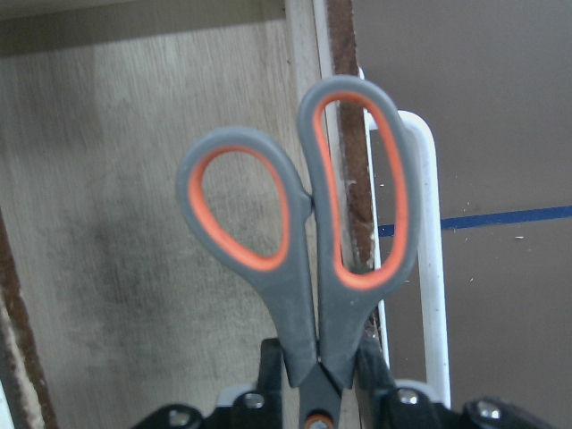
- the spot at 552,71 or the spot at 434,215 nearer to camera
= spot at 434,215
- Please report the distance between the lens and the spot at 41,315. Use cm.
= 22.2
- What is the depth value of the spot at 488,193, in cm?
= 33.7
